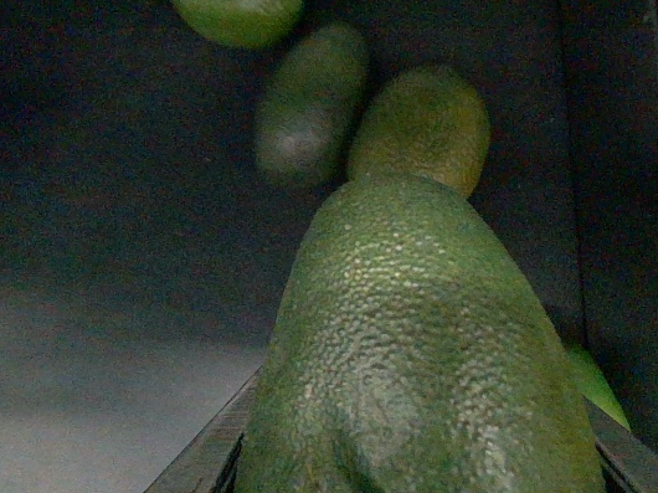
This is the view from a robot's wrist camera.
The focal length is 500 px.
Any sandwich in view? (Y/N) N
